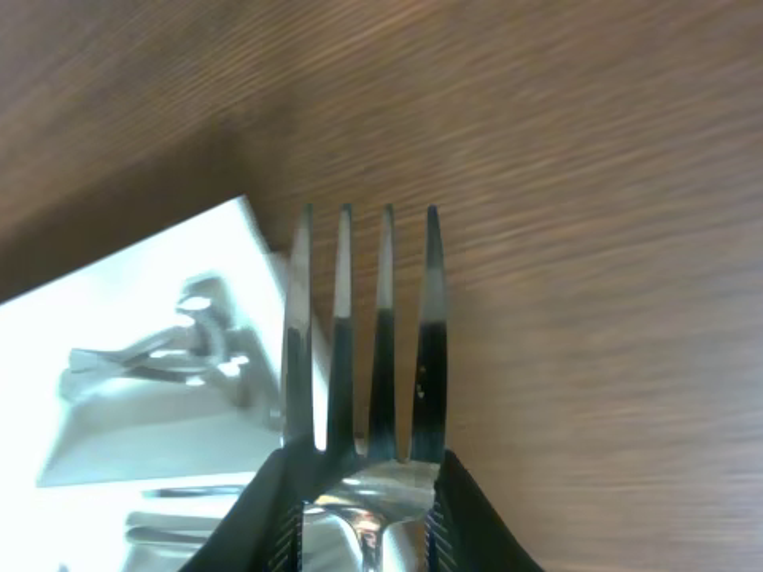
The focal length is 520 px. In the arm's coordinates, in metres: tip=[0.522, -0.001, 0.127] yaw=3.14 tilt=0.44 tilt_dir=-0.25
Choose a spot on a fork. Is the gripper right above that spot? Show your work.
Fork: pixel (380, 498)
Going straight down, the gripper lands at: (358, 473)
Offset right in the picture ≈ 0.005 m
Offset up in the picture ≈ -0.002 m
Picture right, in the arm's axes = (cos(yaw), sin(yaw)) = (cos(3.14), sin(3.14)) = (-1.000, 0.002)
Picture up, in the arm's axes = (-sin(yaw), cos(yaw)) = (-0.002, -1.000)
Move = offset right · picture right + offset up · picture up = 0.005 · (-1.000, 0.002) + (-0.002) · (-0.002, -1.000) = (-0.005, 0.002) m
New position = tip + move = (0.522, -0.001) + (-0.005, 0.002) = (0.517, 0.001) m
Length of the move = √((-0.005)² + 0.002²) = 0.005 m
Lined up (within 0.02 m)? 0.005 < 0.02, so yes
